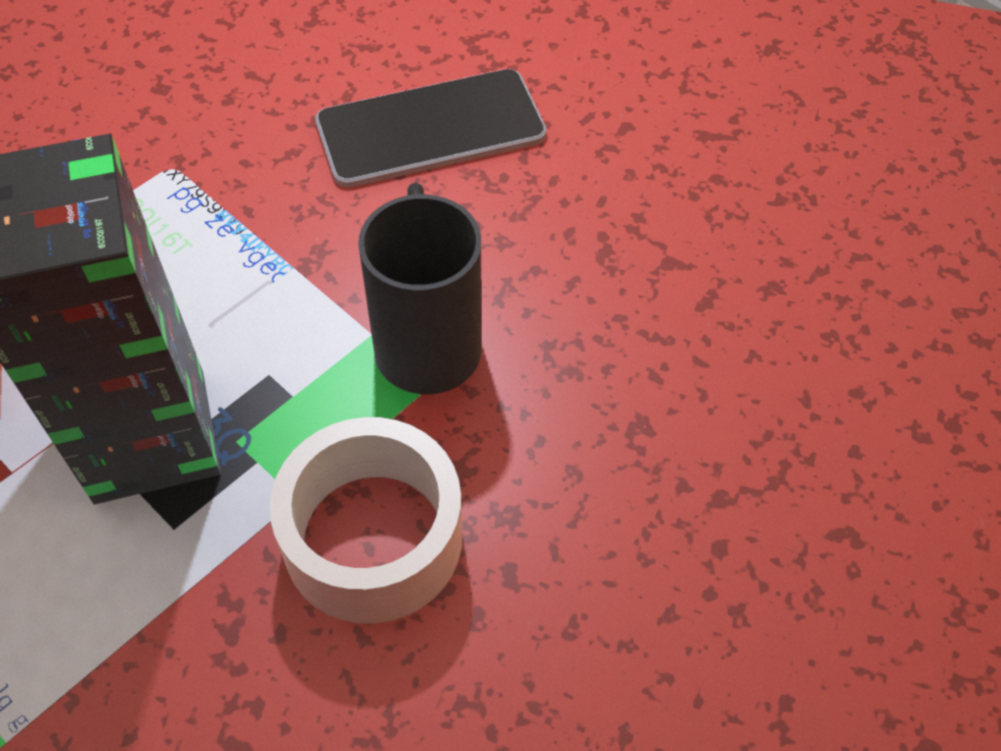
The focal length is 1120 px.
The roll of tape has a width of 9.5 cm.
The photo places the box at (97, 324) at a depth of 49.9 cm.
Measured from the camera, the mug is 60.1 cm away.
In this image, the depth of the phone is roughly 77.5 cm.
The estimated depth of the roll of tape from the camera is 61.7 cm.
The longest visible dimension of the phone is 15.0 cm.
